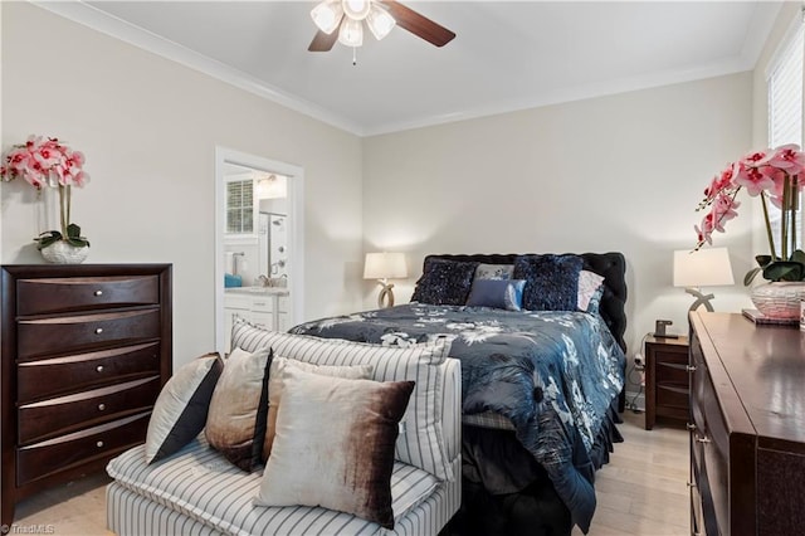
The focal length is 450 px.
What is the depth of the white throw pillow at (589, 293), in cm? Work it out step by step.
Edge pixels: (590, 271), (586, 311)
Actual size: about 31.0 cm
Apparent size = sqrt((590 - 586)^2 + (311 - 271)^2) = 40 px
Depth = focal length * actual size / apparent size = 450 * 31.0 / 40 = 348.8 cm
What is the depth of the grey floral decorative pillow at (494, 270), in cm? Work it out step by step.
Edge pixels: (475, 271), (513, 272)
Actual size: about 31.6 cm
Apparent size = sqrt((513 - 475)^2 + (272 - 271)^2) = 38 px
Depth = focal length * actual size / apparent size = 450 * 31.6 / 38 = 374.2 cm
